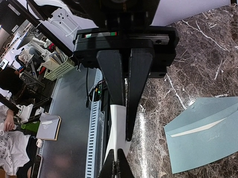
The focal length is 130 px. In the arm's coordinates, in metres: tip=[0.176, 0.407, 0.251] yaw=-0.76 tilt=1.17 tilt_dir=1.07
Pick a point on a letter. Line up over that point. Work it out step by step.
Letter: at (116, 128)
Spot straight below the gripper: (166, 162)
Gap right in the picture ≈ 0.010 m (measured in the arm's xy plane; from this camera angle, the point appears left of the landing spot)
Gap up in the picture ≈ 0.016 m
Picture right, in the arm's axes = (cos(yaw), sin(yaw)) = (cos(-0.76), sin(-0.76)) = (0.725, -0.689)
Picture up, in the arm's axes = (-sin(yaw), cos(yaw)) = (0.689, 0.725)
Move = gap right · picture right + gap up · picture up = 0.010 · (0.725, -0.689) + 0.016 · (0.689, 0.725) = (0.018, 0.005) m
Target = tip + move = (0.176, 0.407) + (0.018, 0.005) = (0.194, 0.412) m
Distance to move = √(0.018² + 0.005²) = 0.019 m
Lined up before the move (within 0.02 m)? 0.019 < 0.02, so yes
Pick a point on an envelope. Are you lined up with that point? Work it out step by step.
Envelope: at (204, 133)
Spot straight below the gripper: (166, 162)
Gap right in the picture ≈ 0.105 m
Gap up in the picture ≈ 0.046 m
Picture right, in the arm's axes = (cos(yaw), sin(yaw)) = (cos(-0.76), sin(-0.76)) = (0.725, -0.689)
Picture up, in the arm's axes = (-sin(yaw), cos(yaw)) = (0.689, 0.725)
Move = gap right · picture right + gap up · picture up = 0.105 · (0.725, -0.689) + 0.046 · (0.689, 0.725) = (0.108, -0.039) m
Target = tip + move = (0.176, 0.407) + (0.108, -0.039) = (0.284, 0.368) m
Distance to move = √(0.108² + (-0.039)²) = 0.115 m
Lined up (within 0.02 m)? 0.115 ≥ 0.02, so no
